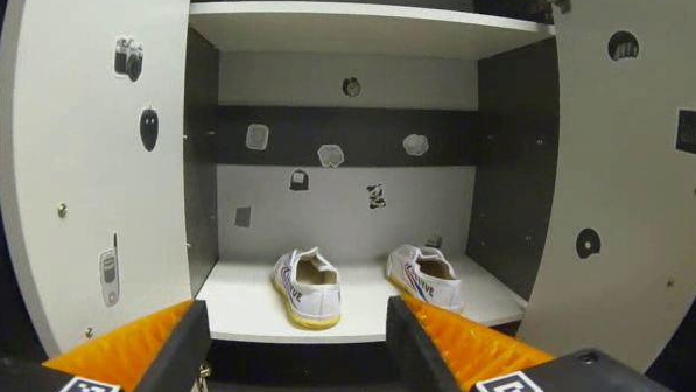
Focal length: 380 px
Question: Does point 132,384 appear closer to the camera than point 445,33 in this picture?
Answer: Yes

Question: If I'm looking through this camera, how far away is point 434,134, in mm?
Answer: About 674 mm

Question: Point 147,55: more than 100 mm from the lens or not?
Answer: Yes

Question: the depth at point 600,183, in mm?
Answer: About 349 mm

Question: Tell me if point 268,202 is beyond 890 mm from the camera.
Answer: No

Question: What depth would a depth sensor at the camera report for point 224,116, in mm?
Answer: About 611 mm

Question: distance from point 224,116 to point 600,183, in mm?
Answer: About 586 mm

